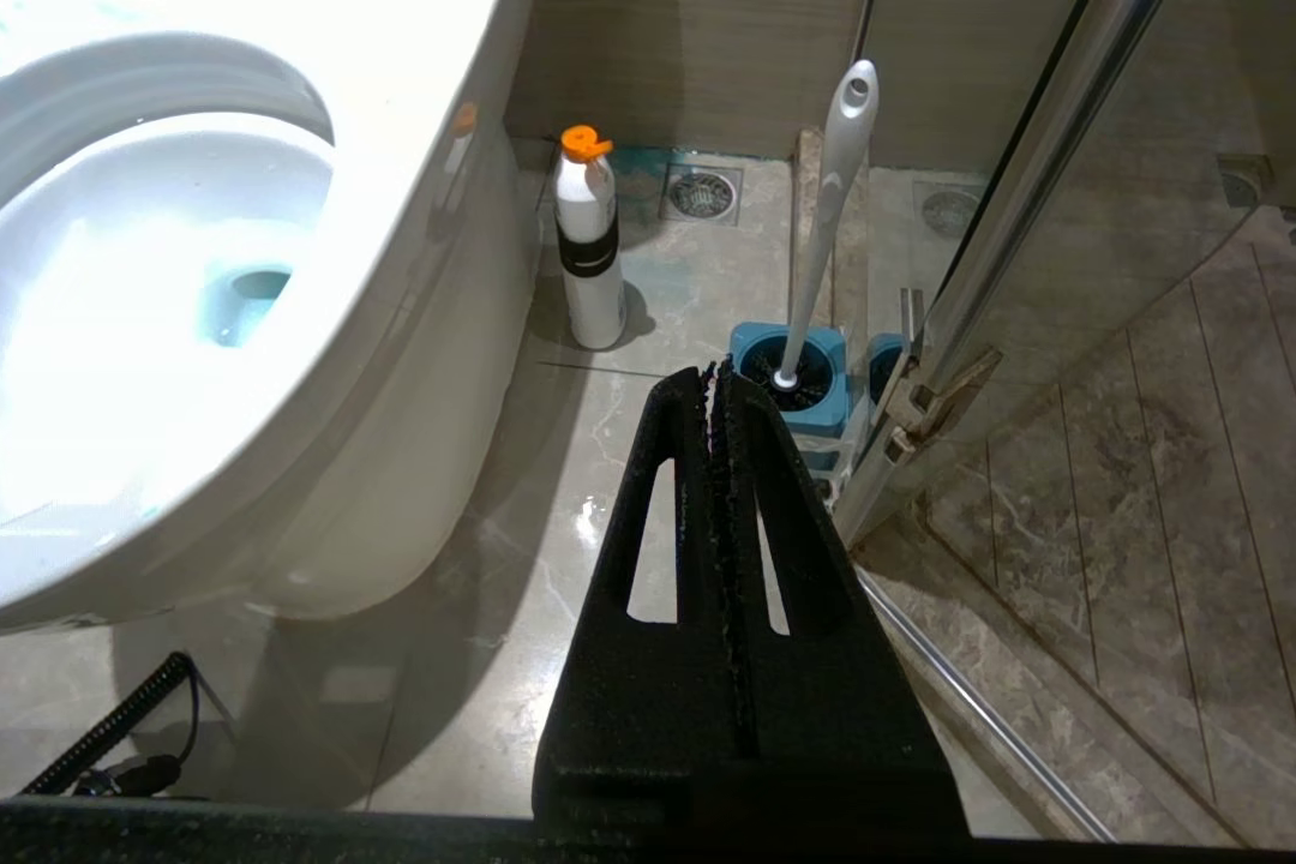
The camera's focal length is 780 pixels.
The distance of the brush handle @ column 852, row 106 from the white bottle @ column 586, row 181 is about 30 cm.
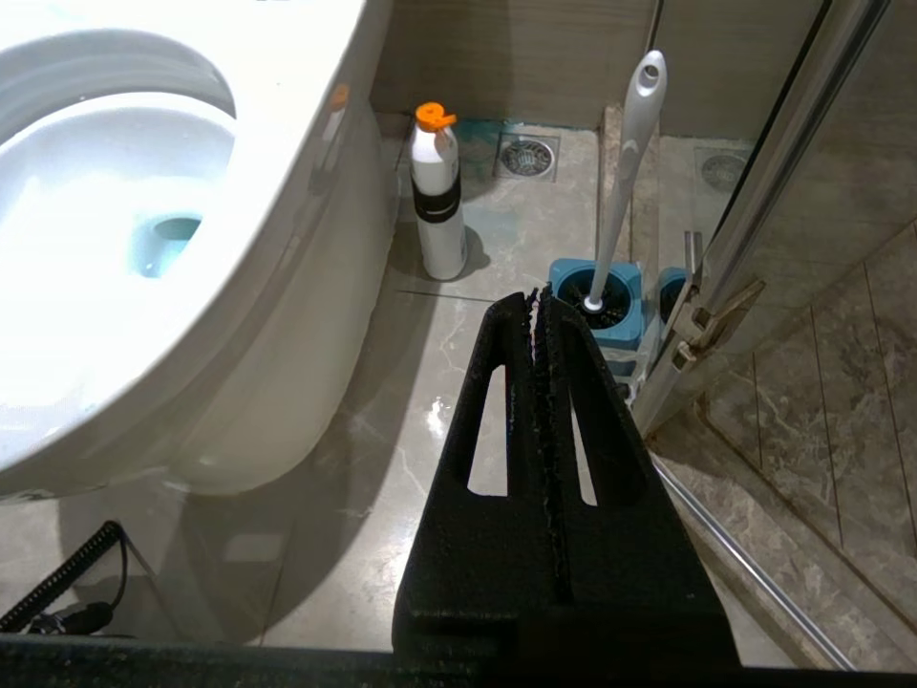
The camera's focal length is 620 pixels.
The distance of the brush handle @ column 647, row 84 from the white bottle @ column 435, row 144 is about 30 cm.
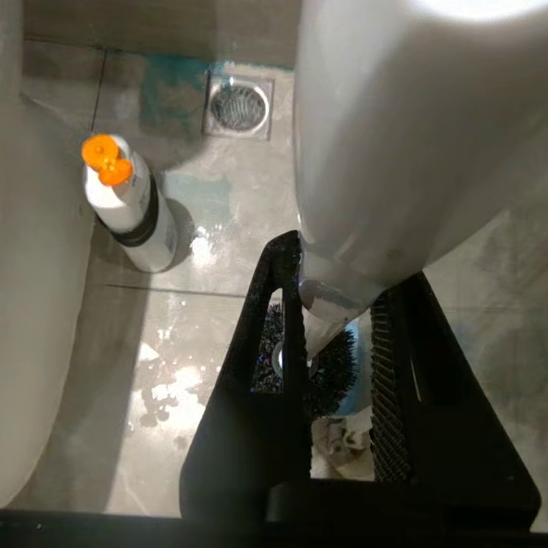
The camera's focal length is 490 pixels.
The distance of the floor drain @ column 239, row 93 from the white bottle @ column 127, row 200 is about 36 cm.
